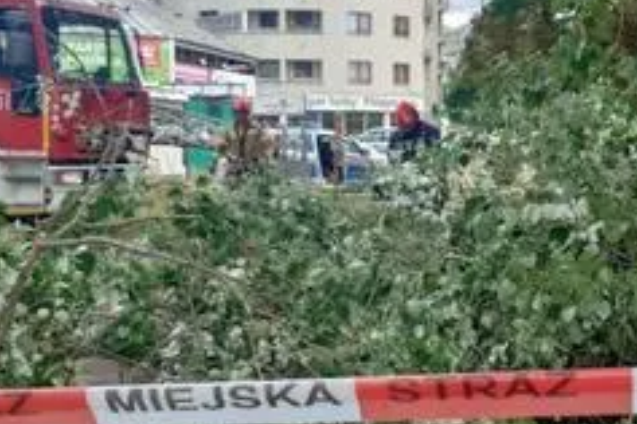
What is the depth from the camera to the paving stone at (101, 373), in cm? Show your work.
Edges: (74, 372), (123, 370)
True size across the line of sight ≈ 24.4 cm
Size in pixels = √((123 − 74)² + (372 − 370)²) = 49 px
Focal length ≈ 1250 px
Distance = focal length × true size ÷ size in pixels = 1250 × 24.4 ÷ 49 = 622.4 cm
